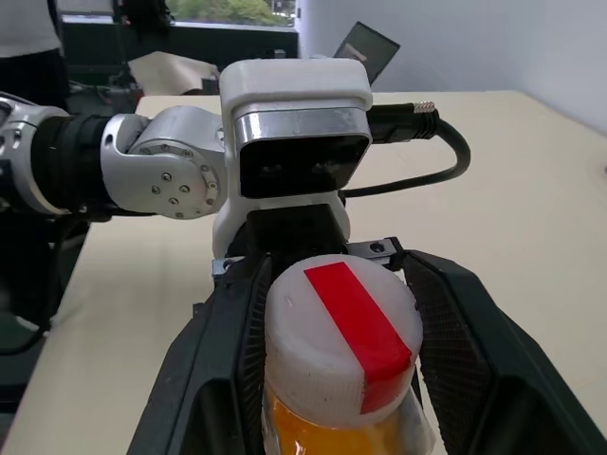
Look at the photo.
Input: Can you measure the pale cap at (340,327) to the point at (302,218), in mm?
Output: 74
